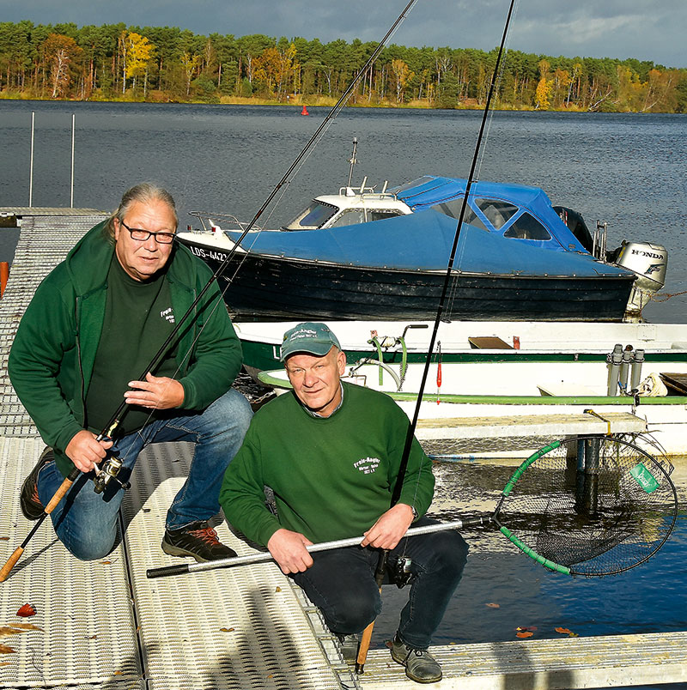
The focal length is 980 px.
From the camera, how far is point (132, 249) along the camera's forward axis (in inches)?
156

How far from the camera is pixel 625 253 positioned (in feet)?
48.3

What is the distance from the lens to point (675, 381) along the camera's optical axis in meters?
9.72

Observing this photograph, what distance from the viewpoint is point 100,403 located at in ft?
13.6

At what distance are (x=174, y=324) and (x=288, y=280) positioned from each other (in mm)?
9829

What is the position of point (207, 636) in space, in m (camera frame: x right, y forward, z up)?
(-0.53, 3.84, -1.15)

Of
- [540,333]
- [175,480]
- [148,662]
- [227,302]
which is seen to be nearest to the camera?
[148,662]

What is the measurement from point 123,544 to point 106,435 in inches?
28.0

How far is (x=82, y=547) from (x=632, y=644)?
2498 mm

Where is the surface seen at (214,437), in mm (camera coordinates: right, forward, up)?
(-575, 4344, -411)

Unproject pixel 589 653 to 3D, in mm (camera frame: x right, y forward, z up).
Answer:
(1085, 4305, -1361)

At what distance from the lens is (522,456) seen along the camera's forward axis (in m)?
9.45

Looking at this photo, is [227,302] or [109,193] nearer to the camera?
[227,302]

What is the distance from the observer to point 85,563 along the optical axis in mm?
4348

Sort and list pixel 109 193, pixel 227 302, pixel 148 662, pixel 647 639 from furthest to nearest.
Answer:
pixel 109 193
pixel 227 302
pixel 647 639
pixel 148 662

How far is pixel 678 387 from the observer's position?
9.66 m

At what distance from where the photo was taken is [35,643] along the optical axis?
370 centimetres

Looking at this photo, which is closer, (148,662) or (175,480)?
(148,662)

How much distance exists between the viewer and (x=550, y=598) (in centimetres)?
668

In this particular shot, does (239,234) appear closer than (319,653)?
No

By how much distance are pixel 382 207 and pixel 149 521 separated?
1027 cm

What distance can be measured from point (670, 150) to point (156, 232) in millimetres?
60314

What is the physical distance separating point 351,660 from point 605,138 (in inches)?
2803
